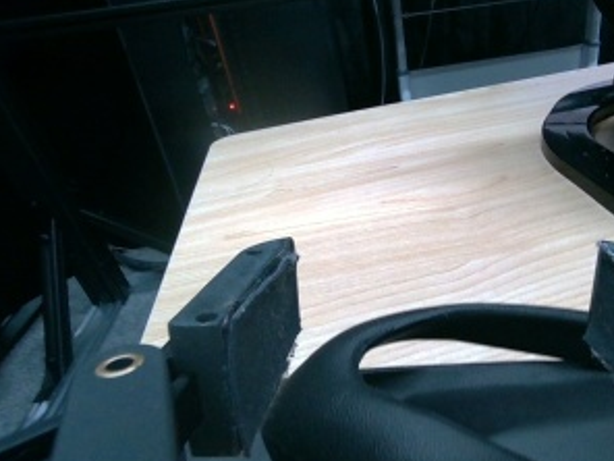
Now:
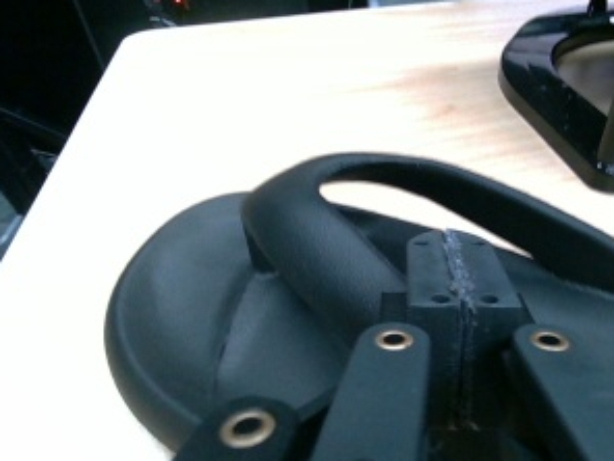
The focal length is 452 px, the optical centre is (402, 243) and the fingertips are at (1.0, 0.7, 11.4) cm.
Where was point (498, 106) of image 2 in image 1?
[546, 173]
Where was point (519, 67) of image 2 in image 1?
[560, 137]
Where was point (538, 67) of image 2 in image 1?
[577, 136]
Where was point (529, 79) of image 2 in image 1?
[571, 147]
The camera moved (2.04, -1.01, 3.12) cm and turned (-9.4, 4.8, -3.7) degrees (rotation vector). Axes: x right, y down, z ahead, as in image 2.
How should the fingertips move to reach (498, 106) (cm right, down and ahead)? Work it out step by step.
In image 1: (546, 173)
Lens distortion: small
Without the rotation = (546, 173) rotated by (9.4, -4.8, 3.7) degrees = (516, 106)
Parallax in x = 516 - 498 = 18 px
Pixels from centre = 516 - 402 = 114 px
Depth = (focal length * move right - pixels from centre * move ahead) / parallax = (452 * 2.04 - 114 * 3.12) / 18 = (922.08 - 355.68) / 18 = 566.4 / 18 = 31.5 cm
Right of the camera = (x - centre x) * depth / focal length = (498 - 402) * 31.5 / 452 = 6.7 cm
Down from the camera = (y - centre y) * depth / focal length = (106 - 243) * 31.5 / 452 = -9.5 cm
From the fingertips = (right, down, depth) - fingertips = (6.7, -9.5, 31.5) - (1.0, 0.7, 11.4) = (5.7, -10.2, 20.1) cm
If I closed now, would that point be between the fingertips? no
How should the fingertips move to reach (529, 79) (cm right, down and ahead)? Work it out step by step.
In image 1: (571, 147)
Lens distortion: small
Without the rotation = (571, 147) rotated by (9.4, -4.8, 3.7) degrees = (544, 80)
Parallax in x = 544 - 529 = 15 px
Pixels from centre = 544 - 402 = 142 px
Depth = (focal length * move right - pixels from centre * move ahead) / parallax = (452 * 2.04 - 142 * 3.12) / 15 = (922.08 - 443.04) / 15 = 479.04 / 15 = 31.9 cm
Right of the camera = (x - centre x) * depth / focal length = (529 - 402) * 31.9 / 452 = 9.0 cm
Down from the camera = (y - centre y) * depth / focal length = (79 - 243) * 31.9 / 452 = -11.6 cm
From the fingertips = (right, down, depth) - fingertips = (9.0, -11.6, 31.9) - (1.0, 0.7, 11.4) = (8.0, -12.3, 20.5) cm
If I closed now, would that point be between the fingertips? no
